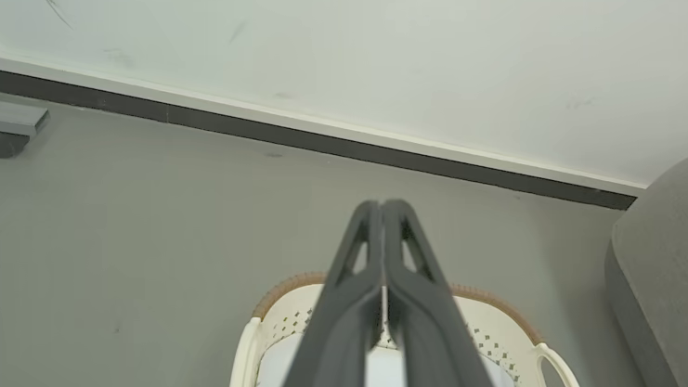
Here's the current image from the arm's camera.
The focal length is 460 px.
Query: Can you tell how far point (481,238) is from the camera, in cm? A rough figure will do. Reply in plain English.
Result: Somewhere near 76 cm.
Query: What's the depth of point (407,140) in this frame, in cm? A rough figure will do. Reply in plain English.
Result: Point (407,140) sits about 80 cm away.
Query: Which one is more distant from the lens: point (137,287) or point (200,148)? Reply in plain English.
Result: Farther: point (200,148)
Query: Check whether the distance from the camera to point (344,155) exceeds 200 cm. Write 1 for yes and 0 for no.
Result: 0
Query: Depth reading at point (239,133), in cm? A rough figure will do. Reply in plain English.
Result: It's 80 cm away.
Query: how far apart point (407,140) and point (481,238)
[cm] A rough figure will do. Reply in plain English.
Result: Somewhere around 21 cm.
Query: Estimate how far point (239,133) lies from point (395,111) in the physical scene. [cm] A rough figure will do. Reply in plain English.
Result: Roughly 28 cm in a straight line.
Query: How far off is point (395,111) from whoever took this picture, in cm? A rough figure will do. Reply in plain English.
Result: It's about 77 cm away.
